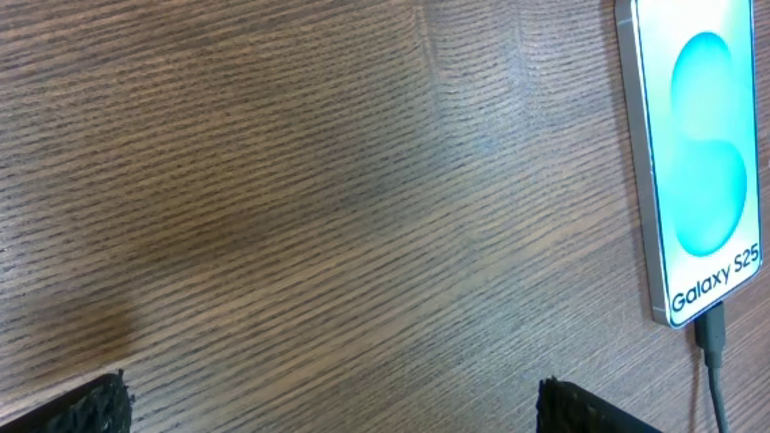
Relative to the gripper, the phone is on the right.
Along the tool axis, the phone sits beyond the tool tip by 12 cm.
To bring the jaws onto the phone vertically in the wrist view, the gripper should travel 7 cm up.
